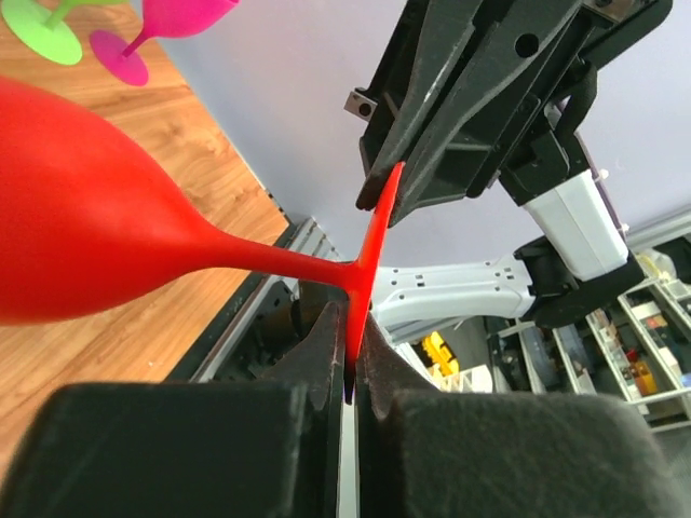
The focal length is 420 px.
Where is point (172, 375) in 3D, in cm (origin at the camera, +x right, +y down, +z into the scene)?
(-17.2, 10.7, 40.0)

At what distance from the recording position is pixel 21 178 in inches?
3.95

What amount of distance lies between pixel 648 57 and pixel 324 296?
542mm

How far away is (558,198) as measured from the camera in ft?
1.13

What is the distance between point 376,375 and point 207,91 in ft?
2.39

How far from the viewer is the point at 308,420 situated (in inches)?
1.58

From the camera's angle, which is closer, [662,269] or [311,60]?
[311,60]

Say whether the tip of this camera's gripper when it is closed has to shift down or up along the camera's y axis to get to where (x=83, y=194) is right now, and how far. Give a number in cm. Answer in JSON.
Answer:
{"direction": "up", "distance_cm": 3.6}

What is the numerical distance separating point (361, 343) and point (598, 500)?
0.252 ft

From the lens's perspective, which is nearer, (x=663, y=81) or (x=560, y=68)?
(x=560, y=68)

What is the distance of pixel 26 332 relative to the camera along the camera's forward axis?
307 mm

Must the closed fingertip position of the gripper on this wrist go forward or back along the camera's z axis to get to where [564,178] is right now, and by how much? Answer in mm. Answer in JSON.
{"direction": "forward", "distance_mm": 141}

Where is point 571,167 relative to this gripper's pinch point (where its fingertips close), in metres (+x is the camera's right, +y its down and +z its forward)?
(0.158, -0.087, 0.151)

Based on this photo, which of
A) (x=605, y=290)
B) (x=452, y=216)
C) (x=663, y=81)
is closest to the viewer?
(x=605, y=290)

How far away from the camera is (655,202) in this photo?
0.67 meters

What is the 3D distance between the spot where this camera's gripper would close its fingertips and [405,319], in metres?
0.33

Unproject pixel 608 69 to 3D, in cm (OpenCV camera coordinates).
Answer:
(35.4, -26.7, 57.6)

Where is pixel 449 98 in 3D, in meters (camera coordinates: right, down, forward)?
(0.032, -0.054, 0.137)

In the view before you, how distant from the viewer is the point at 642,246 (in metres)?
0.69

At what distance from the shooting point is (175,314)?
0.43 meters

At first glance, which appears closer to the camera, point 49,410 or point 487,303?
point 49,410

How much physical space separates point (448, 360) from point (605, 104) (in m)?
1.99

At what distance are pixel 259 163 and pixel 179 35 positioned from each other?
27.3cm

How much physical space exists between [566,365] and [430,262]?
3.67m

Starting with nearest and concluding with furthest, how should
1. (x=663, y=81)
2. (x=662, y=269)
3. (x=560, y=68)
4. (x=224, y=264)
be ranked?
(x=224, y=264) < (x=560, y=68) < (x=663, y=81) < (x=662, y=269)

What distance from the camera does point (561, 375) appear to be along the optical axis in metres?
3.87

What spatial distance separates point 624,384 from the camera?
3.73m
